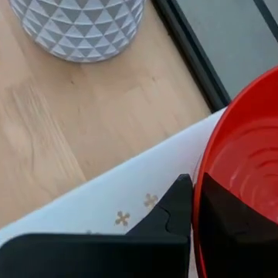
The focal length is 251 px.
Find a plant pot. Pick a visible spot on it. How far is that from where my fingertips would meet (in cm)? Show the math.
Where the fingertips would meet: at (189, 182), depth ≈ 10.9 cm
Plant pot: at (79, 28), depth ≈ 20.4 cm
Forward = object depth - fingertip depth = 20.4 - 10.9 = 9.5 cm
Right of the fingertips ≈ -8.1 cm
Down from the fingertips ≈ -11.0 cm
Straight-line distance = √(forward² + right² + down²) = √(9.5² + (-8.1)² + (-11.0)²) = 16.6 cm
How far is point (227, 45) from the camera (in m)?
1.30
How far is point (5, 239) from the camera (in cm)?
10.4
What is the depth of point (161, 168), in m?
0.13
